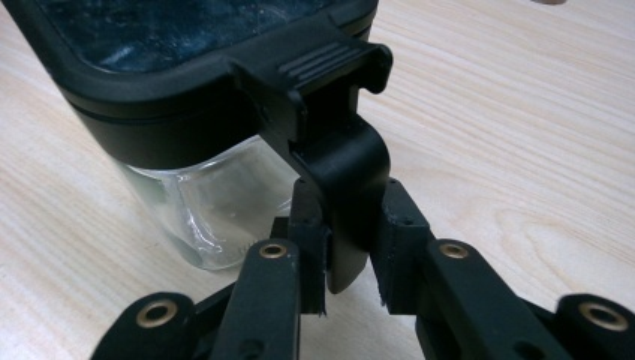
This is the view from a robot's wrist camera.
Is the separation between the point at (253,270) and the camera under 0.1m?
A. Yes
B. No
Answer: A
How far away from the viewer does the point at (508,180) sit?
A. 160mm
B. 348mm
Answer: A
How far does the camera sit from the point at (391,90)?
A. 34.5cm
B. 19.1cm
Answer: B
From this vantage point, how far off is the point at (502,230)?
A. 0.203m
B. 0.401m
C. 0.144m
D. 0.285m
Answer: C
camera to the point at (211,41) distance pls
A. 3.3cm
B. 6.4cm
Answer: B
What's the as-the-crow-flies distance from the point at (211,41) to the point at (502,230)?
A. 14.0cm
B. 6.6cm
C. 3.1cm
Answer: A
